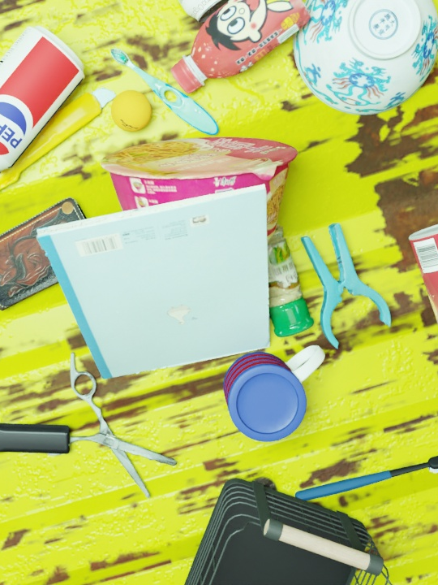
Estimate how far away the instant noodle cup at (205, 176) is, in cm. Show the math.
Edges: (103, 160), (283, 191)
Real size ≈ 16.9 cm
Size in pixels = √((283 − 103)² + (191 − 160)²) = 183 px
Focal length ≈ 740 px
Distance = focal length × real size / size in pixels = 740 × 16.9 / 183 = 68.3 cm
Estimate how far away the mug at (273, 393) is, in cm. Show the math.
Edges: (227, 370), (315, 370)
Real size ≈ 8.8 cm
Size in pixels = 315 − 227 = 88 px
Distance = focal length × real size / size in pixels = 740 × 8.8 / 88 = 74.0 cm
